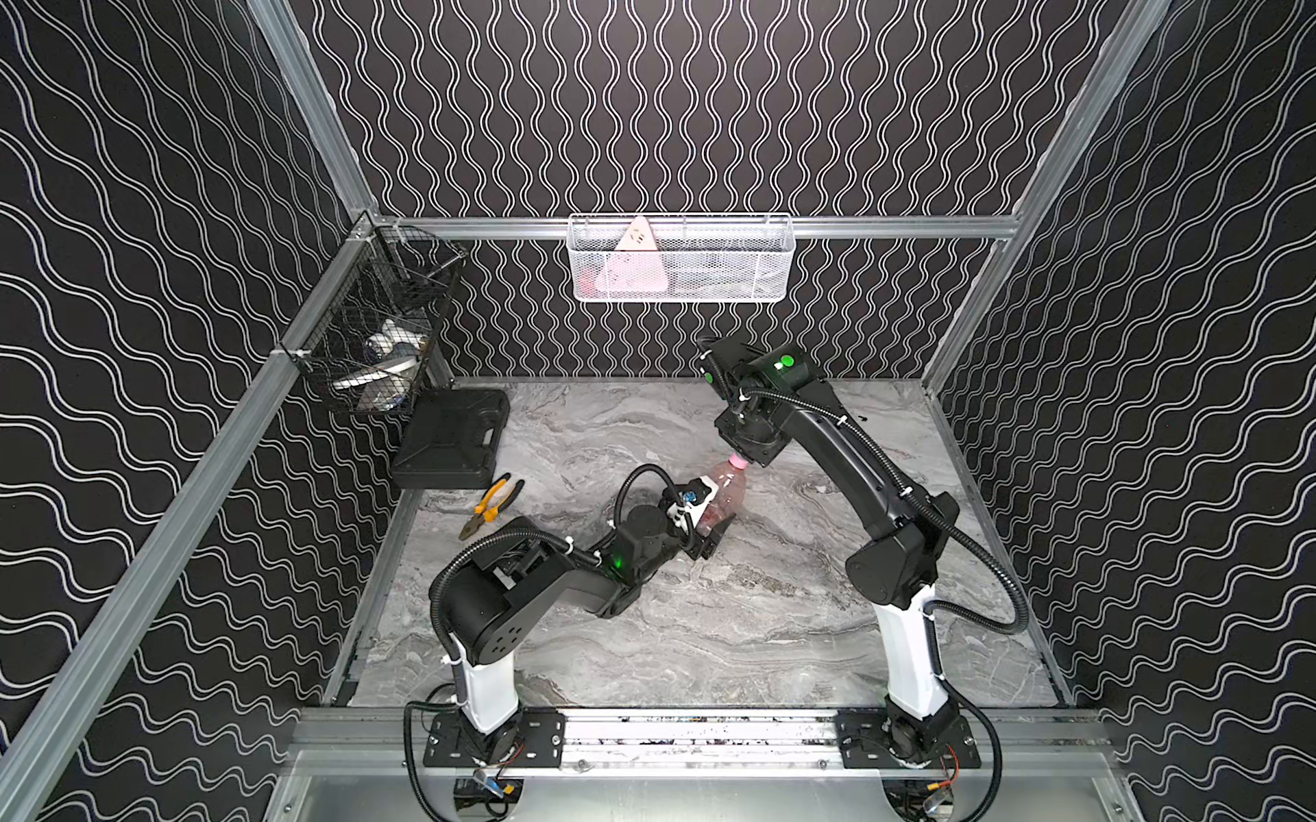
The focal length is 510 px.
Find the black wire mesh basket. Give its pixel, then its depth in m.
(367, 349), 0.860 m
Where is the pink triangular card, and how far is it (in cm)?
(636, 265), 89.9 cm
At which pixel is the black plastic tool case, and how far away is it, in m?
(448, 437), 1.058 m
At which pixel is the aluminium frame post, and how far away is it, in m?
(281, 29), 0.709 m
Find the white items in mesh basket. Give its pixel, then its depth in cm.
(384, 381), 75.1 cm
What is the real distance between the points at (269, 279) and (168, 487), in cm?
31.2
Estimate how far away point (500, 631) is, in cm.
47.6
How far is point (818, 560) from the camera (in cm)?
94.7
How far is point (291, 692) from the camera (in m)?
0.771
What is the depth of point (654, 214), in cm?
96.3
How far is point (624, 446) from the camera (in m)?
1.109
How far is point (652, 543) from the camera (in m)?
0.712
